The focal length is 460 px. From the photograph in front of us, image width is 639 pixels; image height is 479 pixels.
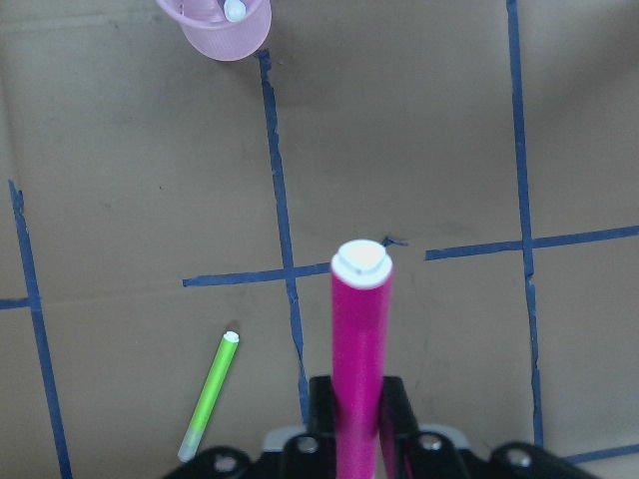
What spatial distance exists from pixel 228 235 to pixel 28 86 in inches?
8.70

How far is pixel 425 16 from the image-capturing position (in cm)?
43.2

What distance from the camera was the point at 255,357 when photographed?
0.451 metres

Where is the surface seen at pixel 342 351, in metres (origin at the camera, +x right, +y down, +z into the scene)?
(0.005, 0.032, 0.129)

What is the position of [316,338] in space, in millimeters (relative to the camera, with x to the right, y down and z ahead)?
(-9, 100, 454)

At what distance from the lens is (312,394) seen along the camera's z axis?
144 millimetres

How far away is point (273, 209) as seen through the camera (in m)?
0.439

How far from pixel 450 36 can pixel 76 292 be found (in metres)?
0.427

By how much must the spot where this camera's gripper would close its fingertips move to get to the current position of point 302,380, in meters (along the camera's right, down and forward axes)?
(-0.034, 0.083, 0.297)

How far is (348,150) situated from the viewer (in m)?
0.439

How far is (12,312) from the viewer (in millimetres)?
429

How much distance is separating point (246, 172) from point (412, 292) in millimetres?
200

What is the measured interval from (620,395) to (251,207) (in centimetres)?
43.2

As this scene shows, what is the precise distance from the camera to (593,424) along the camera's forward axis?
485 mm

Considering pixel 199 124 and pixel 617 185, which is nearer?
pixel 199 124

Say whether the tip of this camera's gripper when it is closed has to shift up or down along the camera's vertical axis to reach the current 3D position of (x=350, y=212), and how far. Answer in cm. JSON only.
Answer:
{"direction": "up", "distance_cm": 8.4}

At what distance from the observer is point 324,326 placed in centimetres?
45.4

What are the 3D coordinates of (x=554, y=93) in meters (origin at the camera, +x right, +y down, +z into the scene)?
(0.223, -0.140, 0.448)

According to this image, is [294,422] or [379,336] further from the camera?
[294,422]

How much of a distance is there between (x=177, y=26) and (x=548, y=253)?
417 mm

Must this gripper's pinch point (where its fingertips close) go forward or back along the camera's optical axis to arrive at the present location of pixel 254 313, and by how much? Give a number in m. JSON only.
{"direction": "forward", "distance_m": 0.287}

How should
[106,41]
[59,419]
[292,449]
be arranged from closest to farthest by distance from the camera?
[292,449] → [106,41] → [59,419]

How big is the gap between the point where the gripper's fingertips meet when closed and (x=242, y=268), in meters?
0.298

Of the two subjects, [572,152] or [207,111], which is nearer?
[207,111]

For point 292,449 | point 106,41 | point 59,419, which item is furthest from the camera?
point 59,419

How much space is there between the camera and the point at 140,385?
0.445 meters

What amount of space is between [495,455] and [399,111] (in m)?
0.374
